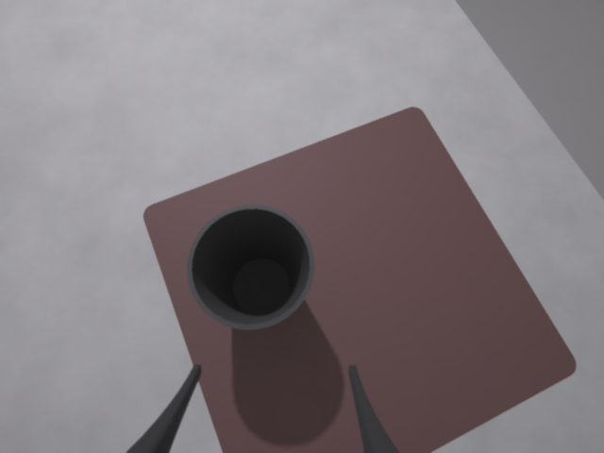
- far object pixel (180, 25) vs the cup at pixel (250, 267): pixel (180, 25)
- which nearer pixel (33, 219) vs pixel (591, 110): pixel (33, 219)
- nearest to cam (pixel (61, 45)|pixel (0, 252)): pixel (0, 252)
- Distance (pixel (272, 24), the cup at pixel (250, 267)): 28 centimeters
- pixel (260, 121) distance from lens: 37 centimeters
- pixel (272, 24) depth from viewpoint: 41 centimeters
